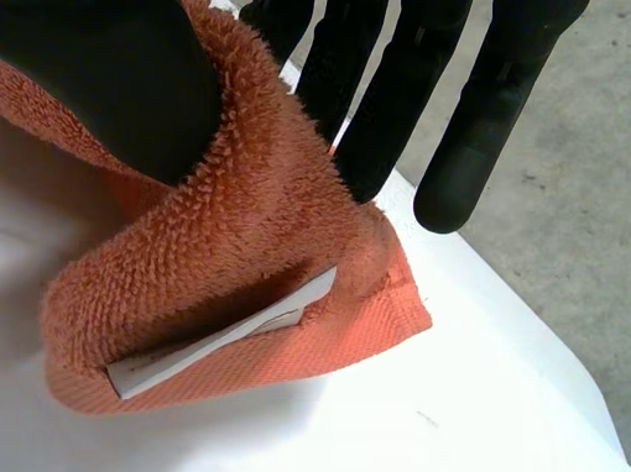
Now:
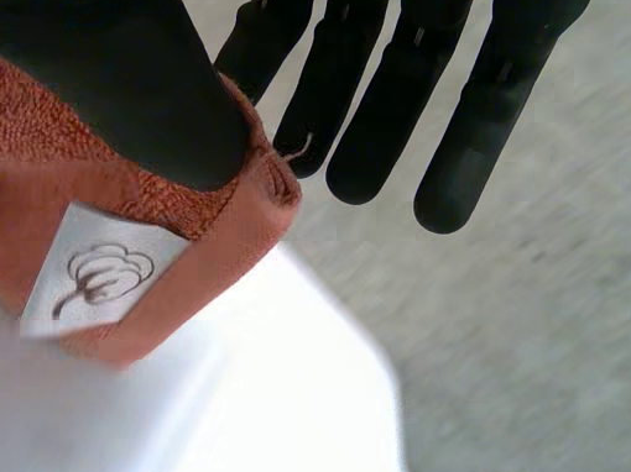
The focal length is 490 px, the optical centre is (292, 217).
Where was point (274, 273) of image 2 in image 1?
[484, 284]
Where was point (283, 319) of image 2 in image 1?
[506, 326]
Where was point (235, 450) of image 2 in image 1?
[518, 437]
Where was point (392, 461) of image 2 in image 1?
[624, 465]
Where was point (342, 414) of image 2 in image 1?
[573, 416]
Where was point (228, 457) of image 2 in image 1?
[516, 442]
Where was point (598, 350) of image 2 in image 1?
out of view
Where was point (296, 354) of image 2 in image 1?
[524, 358]
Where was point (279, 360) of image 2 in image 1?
[516, 363]
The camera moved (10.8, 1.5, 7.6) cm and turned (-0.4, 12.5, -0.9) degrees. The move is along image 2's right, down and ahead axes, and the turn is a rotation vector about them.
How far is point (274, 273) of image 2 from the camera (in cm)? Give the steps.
Match in image 1: (484, 284)
Lens distortion: small
With the camera's turn undone = (484, 284) rotated by (0.4, -12.5, 0.9) degrees = (368, 279)
Parallax in x = 368 - 274 = 94 px
Pixels from centre = 368 - 292 = 76 px
Depth = (focal length * move right - pixels from centre * move ahead) / parallax = (490 * 10.8 - 76 * 7.6) / 94 = (5292 - 577.6) / 94 = 4714.4 / 94 = 50.2 cm
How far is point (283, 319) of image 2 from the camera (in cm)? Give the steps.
Match in image 1: (506, 326)
Lens distortion: small
With the camera's turn undone = (506, 326) rotated by (0.4, -12.5, 0.9) degrees = (386, 318)
Parallax in x = 386 - 283 = 103 px
Pixels from centre = 386 - 292 = 94 px
Depth = (focal length * move right - pixels from centre * move ahead) / parallax = (490 * 10.8 - 94 * 7.6) / 103 = (5292 - 714.4) / 103 = 4577.6 / 103 = 44.4 cm
